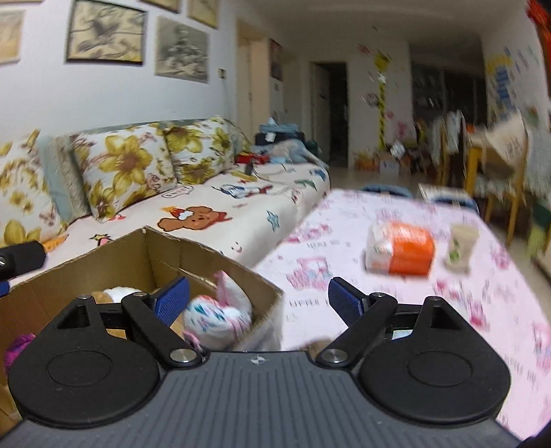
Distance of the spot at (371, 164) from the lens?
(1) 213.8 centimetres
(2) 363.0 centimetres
2

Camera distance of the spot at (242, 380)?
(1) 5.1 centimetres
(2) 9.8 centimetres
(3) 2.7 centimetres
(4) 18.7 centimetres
1

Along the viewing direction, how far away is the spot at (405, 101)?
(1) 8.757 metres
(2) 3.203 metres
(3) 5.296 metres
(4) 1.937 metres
2

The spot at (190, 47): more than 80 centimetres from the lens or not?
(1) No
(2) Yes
2

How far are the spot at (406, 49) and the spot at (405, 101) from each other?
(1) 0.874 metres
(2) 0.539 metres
1

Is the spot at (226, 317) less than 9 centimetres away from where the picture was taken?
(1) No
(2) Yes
1

